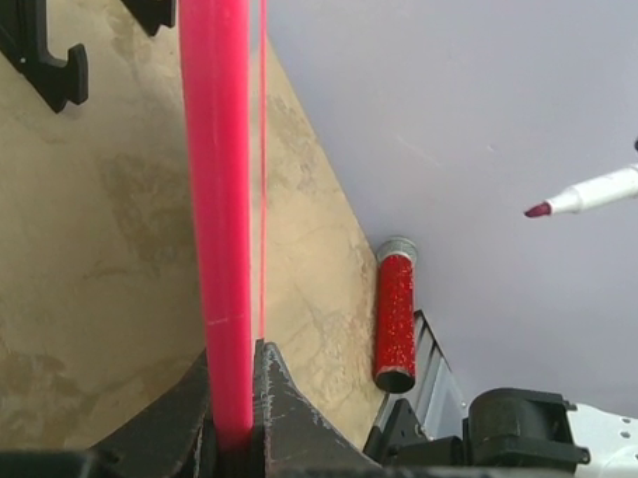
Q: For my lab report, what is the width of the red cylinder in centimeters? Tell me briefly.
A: Maybe 3.8 cm.
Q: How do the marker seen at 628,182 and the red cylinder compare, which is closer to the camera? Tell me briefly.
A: The marker.
